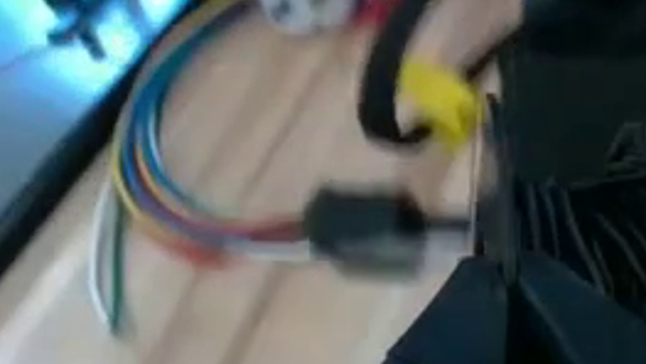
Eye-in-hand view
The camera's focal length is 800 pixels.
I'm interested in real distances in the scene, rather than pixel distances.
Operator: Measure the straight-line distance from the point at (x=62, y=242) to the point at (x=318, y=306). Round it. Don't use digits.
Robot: Twenty centimetres
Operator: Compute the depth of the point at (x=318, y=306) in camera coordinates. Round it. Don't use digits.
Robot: Forty-one centimetres
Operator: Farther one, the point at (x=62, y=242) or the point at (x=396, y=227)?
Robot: The point at (x=62, y=242)
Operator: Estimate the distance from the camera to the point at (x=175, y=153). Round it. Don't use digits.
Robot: Fifty-six centimetres
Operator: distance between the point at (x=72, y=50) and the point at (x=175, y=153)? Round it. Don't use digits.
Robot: Two hundred forty-five centimetres
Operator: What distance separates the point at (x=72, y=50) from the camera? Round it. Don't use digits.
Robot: Two hundred eighty-five centimetres
